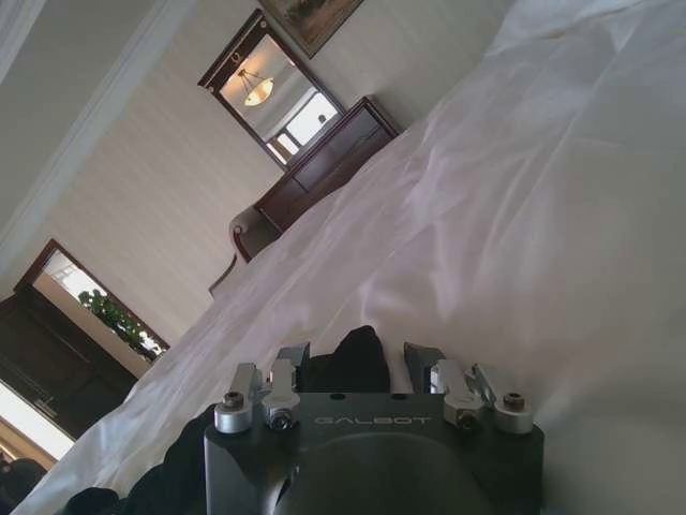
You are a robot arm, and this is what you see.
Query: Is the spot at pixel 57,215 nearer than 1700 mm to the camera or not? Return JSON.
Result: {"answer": false}
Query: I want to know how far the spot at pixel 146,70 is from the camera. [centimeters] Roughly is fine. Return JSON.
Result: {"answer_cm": 334}
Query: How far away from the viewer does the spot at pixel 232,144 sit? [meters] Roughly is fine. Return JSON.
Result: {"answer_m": 3.47}
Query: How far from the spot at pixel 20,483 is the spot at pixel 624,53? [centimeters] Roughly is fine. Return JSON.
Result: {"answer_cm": 357}
